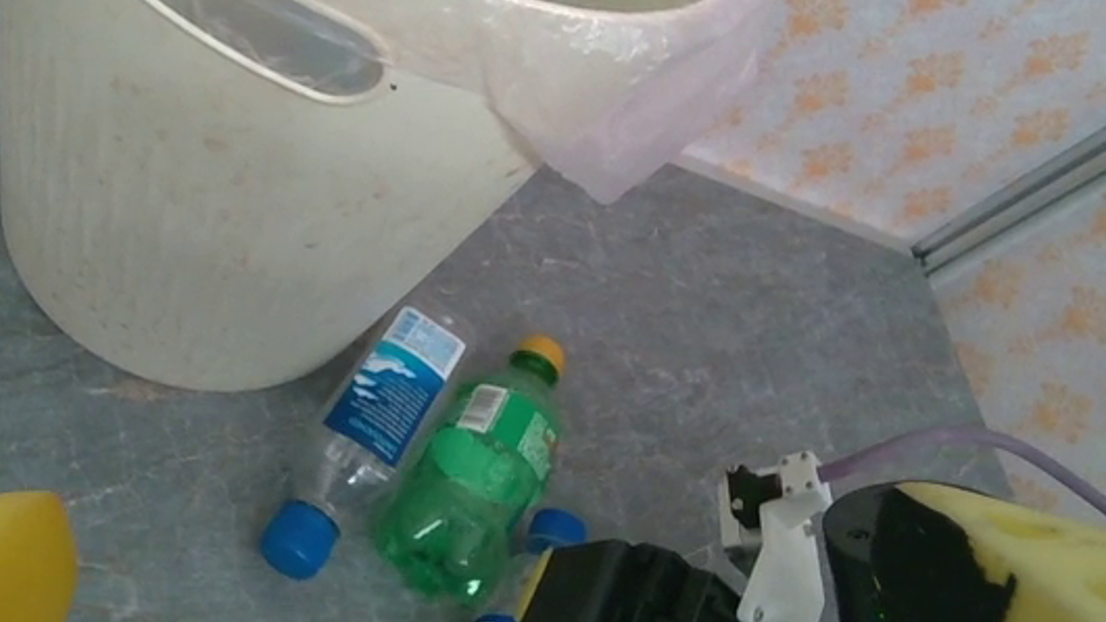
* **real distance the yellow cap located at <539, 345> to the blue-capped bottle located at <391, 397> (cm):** 11.3
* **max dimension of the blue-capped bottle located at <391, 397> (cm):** 16.0
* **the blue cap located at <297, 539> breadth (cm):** 2.9
